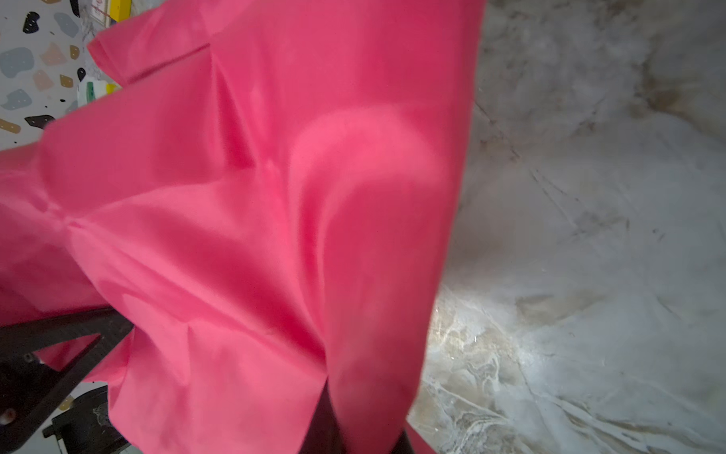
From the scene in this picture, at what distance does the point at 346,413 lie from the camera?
7.0 centimetres

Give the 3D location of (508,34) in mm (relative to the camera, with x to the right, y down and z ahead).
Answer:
(106, -131, 198)

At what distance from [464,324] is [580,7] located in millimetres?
226

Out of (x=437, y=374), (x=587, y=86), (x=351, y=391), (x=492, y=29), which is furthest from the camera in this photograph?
(x=437, y=374)

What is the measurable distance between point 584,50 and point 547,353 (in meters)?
0.20

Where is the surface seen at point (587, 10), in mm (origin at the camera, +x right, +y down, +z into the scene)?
(146, -131, 177)

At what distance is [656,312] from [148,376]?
12.42 inches

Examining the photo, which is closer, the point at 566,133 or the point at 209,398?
the point at 209,398

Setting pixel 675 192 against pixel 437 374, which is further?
pixel 437 374

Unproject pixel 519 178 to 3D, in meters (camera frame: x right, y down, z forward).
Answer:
(0.117, -0.034, 0.204)

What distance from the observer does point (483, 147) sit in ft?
0.70

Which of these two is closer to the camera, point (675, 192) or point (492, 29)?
point (675, 192)

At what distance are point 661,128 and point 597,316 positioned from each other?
0.389ft

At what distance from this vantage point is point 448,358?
0.24 meters

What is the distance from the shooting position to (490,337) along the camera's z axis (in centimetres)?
22.5

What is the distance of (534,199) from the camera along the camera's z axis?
201mm

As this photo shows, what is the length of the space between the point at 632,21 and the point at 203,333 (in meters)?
0.30

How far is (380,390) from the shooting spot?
0.08 m

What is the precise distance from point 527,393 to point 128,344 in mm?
286

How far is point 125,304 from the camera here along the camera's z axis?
0.451 feet

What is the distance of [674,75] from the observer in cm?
16.3

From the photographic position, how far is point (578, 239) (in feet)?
0.63

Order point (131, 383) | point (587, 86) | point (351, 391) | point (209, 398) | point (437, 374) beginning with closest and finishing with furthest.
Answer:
1. point (351, 391)
2. point (209, 398)
3. point (131, 383)
4. point (587, 86)
5. point (437, 374)
